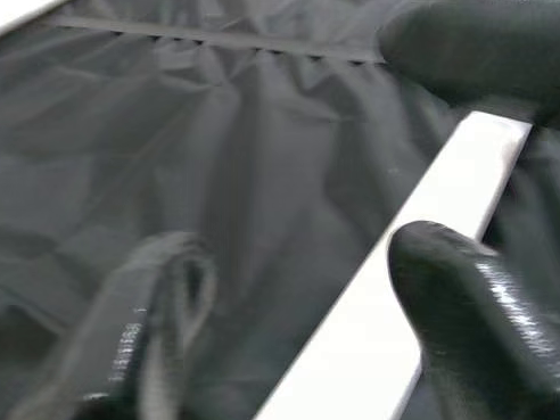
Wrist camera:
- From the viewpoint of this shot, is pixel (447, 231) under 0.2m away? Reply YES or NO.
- YES
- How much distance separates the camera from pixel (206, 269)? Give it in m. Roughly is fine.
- Somewhere near 0.10m.
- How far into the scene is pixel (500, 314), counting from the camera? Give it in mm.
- It's 66mm away.
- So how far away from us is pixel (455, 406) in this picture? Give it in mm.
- I'd estimate 78mm.
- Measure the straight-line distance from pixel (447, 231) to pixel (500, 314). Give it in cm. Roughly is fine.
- Roughly 3cm in a straight line.
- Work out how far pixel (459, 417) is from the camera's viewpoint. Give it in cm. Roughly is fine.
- Roughly 8cm.
